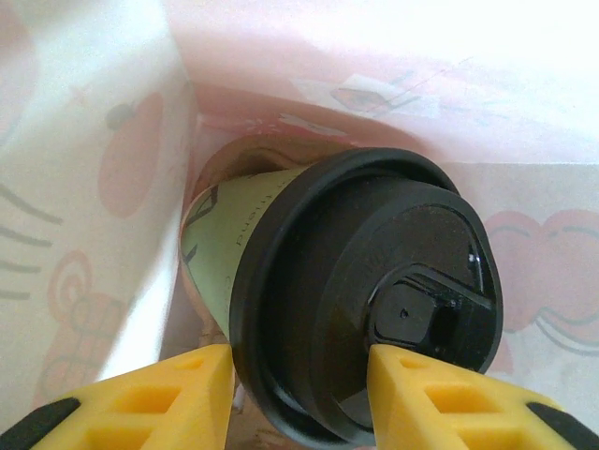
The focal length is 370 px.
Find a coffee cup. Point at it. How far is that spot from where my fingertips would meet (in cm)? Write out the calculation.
Where the fingertips would meet: at (299, 362), depth ≈ 9.4 cm
Coffee cup: at (342, 305), depth ≈ 8.8 cm
Ahead = object depth - fingertip depth = 8.8 - 9.4 = -0.6 cm
Right of the fingertips ≈ 1.0 cm
Down from the fingertips ≈ -1.6 cm
Straight-line distance = √(ahead² + right² + down²) = √((-0.6)² + 1.0² + (-1.6)²) = 2.0 cm
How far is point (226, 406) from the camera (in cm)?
8.6
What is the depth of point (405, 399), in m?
0.065
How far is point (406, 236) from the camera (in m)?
0.095
